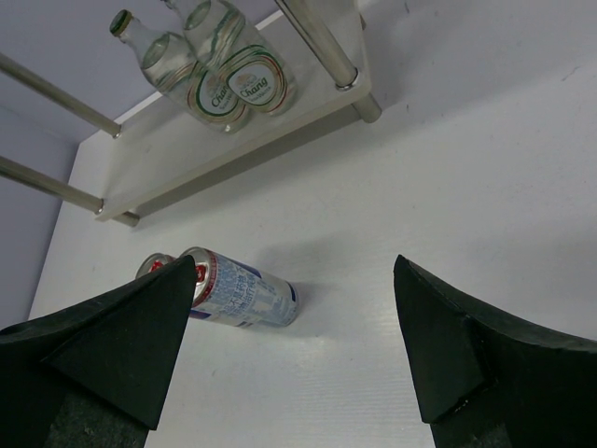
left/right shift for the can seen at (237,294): 6 centimeters to the left
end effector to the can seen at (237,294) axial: 8 centimeters
